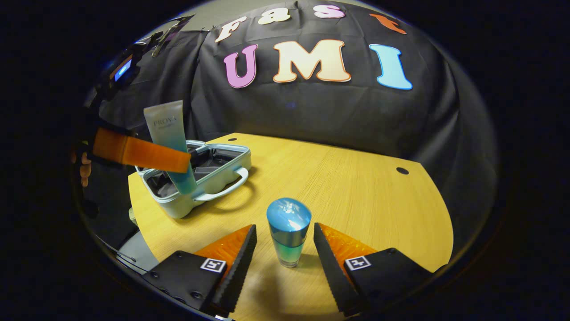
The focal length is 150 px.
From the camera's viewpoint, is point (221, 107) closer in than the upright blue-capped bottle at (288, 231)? No
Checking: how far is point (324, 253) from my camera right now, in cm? About 9.6 centimetres
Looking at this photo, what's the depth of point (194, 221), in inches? About 10.4 inches
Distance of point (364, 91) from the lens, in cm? About 50.0 centimetres
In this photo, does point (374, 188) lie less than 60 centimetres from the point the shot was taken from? Yes
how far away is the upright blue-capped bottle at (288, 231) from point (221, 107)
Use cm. About 102.9 centimetres
